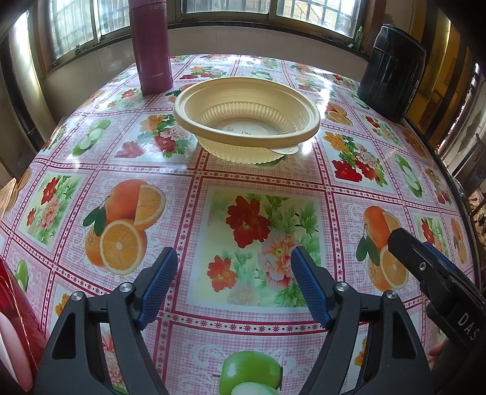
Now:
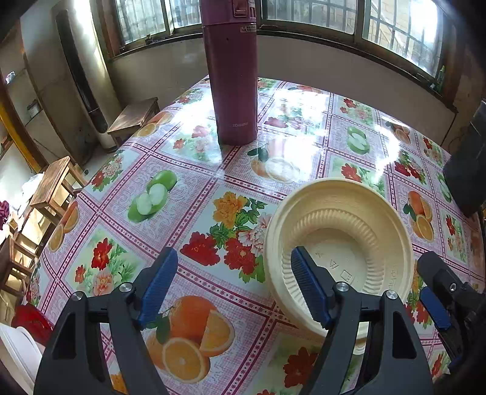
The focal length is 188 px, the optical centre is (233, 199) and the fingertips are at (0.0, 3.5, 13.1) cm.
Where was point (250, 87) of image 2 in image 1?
[162, 47]
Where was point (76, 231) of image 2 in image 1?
[28, 184]
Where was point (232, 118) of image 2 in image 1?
[151, 71]
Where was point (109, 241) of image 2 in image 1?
[57, 177]
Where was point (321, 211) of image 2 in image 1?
[225, 104]
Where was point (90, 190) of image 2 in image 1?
[40, 152]
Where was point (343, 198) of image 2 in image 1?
[242, 91]
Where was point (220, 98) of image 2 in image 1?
[141, 57]
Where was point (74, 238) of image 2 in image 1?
[27, 190]
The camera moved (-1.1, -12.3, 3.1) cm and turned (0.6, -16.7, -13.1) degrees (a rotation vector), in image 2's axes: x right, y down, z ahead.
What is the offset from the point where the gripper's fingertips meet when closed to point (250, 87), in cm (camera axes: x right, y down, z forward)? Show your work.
Match in image 1: (162, 47)
Lens distortion: too large to triangulate
Estimated depth ≈ 20.4 cm
Right of the camera ≈ 2.1 cm
Down from the camera ≈ -14.1 cm
From the fingertips = (right, down, depth) - fingertips = (2.1, -14.1, 20.4) - (0.0, 3.5, 13.1) = (2.1, -17.6, 7.3) cm
Between the fingers? no
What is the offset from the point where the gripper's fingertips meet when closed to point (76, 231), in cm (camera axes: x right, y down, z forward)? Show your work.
Match in image 1: (28, 184)
Lens distortion: too large to triangulate
Estimated depth ≈ 18.9 cm
Right of the camera ≈ -21.8 cm
Down from the camera ≈ 4.4 cm
From the fingertips = (right, down, depth) - fingertips = (-21.8, 4.4, 18.9) - (0.0, 3.5, 13.1) = (-21.8, 0.9, 5.8) cm
Between the fingers? no
